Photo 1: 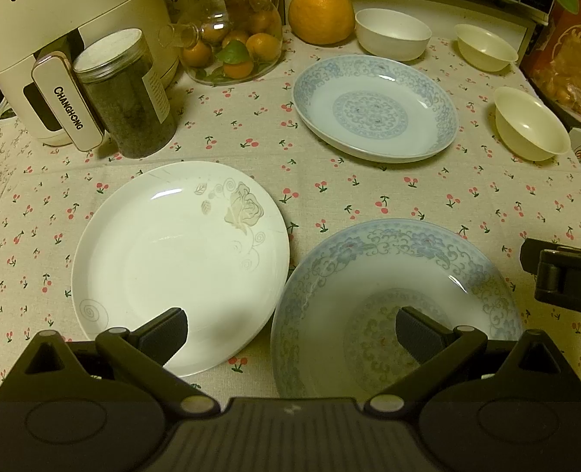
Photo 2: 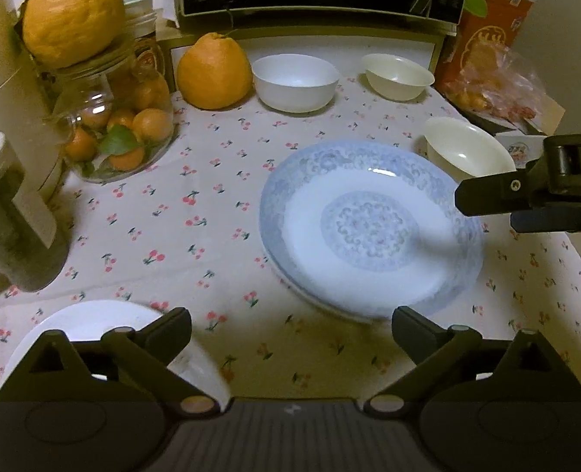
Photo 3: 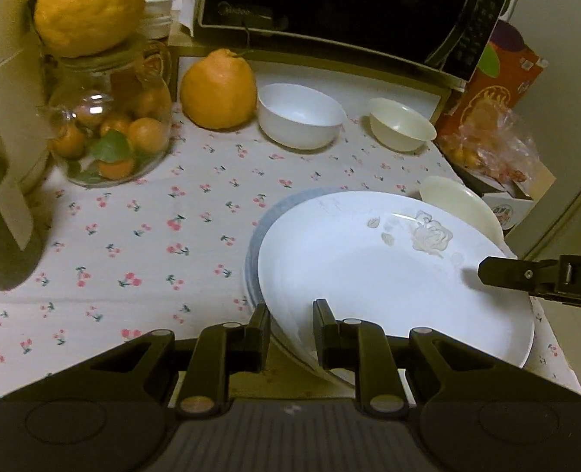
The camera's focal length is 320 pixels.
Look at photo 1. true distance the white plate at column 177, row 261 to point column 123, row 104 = 6.0 in.
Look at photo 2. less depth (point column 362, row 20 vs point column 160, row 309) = Point column 160, row 309.
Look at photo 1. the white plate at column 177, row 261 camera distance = 9.4 in.
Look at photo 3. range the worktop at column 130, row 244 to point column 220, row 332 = 7.1 in.
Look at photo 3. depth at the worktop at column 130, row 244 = 9.3 in.
